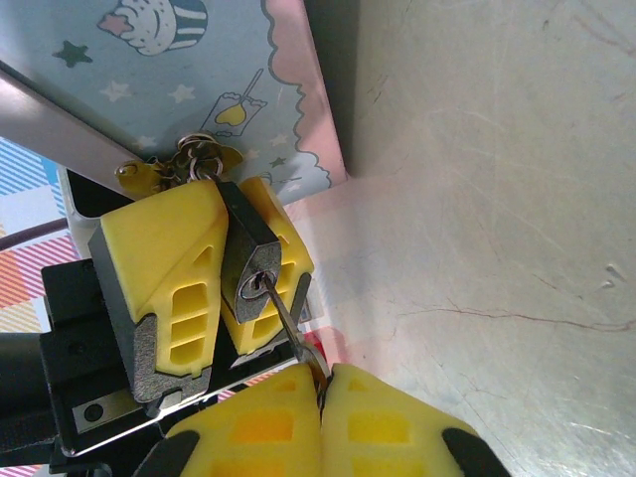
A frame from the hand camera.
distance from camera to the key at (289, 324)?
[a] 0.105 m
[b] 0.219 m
[a]
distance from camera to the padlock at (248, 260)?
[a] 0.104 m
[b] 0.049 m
[a]
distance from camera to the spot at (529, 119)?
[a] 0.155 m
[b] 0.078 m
[b]
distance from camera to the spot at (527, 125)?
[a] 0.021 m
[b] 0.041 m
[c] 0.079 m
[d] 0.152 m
[c]
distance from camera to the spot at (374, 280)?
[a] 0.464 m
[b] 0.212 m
[b]
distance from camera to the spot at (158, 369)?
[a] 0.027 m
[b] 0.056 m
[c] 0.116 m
[c]
